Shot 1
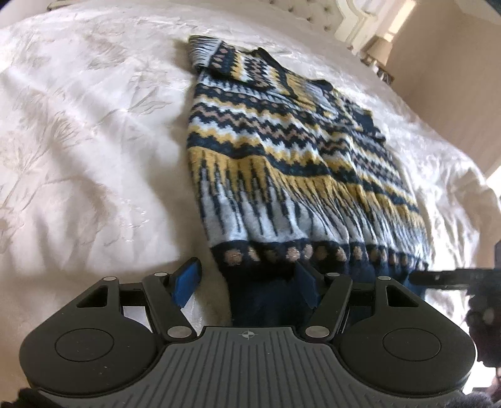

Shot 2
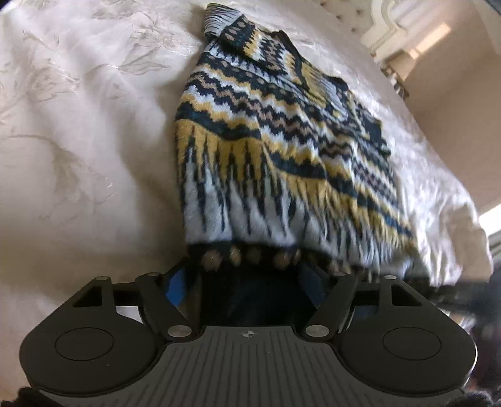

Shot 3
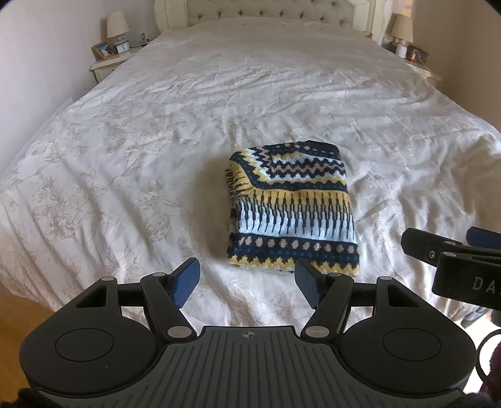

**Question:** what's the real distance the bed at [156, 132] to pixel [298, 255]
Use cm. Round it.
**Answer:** About 44 cm apart.

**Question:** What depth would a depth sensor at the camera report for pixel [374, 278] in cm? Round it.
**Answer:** 32 cm.

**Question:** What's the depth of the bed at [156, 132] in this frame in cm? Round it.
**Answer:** About 53 cm from the camera.

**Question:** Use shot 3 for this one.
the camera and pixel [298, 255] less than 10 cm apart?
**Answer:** no

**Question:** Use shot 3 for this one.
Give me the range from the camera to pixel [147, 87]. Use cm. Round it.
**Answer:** Roughly 70 cm.

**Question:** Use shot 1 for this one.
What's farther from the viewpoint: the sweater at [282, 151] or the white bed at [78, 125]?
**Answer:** The sweater is further.

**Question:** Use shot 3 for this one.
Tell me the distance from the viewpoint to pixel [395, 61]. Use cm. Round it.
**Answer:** 92 cm from the camera.

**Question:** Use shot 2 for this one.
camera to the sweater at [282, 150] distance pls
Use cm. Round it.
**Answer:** Somewhere near 22 cm.

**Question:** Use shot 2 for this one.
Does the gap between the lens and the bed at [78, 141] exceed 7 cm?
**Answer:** yes

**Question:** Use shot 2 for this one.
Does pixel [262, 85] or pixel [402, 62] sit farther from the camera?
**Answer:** Pixel [402, 62] is more distant.

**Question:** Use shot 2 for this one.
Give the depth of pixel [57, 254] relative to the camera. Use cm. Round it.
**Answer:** That's 9 cm.

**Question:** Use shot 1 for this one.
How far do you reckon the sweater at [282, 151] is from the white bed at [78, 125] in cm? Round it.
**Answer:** I'd say 20 cm.

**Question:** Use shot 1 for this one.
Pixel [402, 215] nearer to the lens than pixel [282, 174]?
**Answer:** no

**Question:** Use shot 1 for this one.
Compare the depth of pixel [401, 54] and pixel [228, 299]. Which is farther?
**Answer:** I'd go with pixel [401, 54].

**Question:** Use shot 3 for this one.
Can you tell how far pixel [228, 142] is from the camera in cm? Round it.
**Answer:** Pixel [228, 142] sits about 50 cm away.

